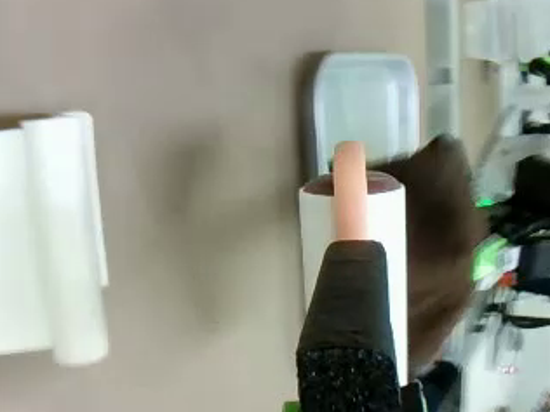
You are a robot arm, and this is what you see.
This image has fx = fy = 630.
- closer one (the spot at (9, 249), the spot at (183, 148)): spot at (9, 249)
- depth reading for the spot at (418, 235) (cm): 41
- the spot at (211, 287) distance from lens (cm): 50
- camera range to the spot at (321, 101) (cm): 60
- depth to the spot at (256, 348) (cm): 57
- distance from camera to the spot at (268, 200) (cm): 57
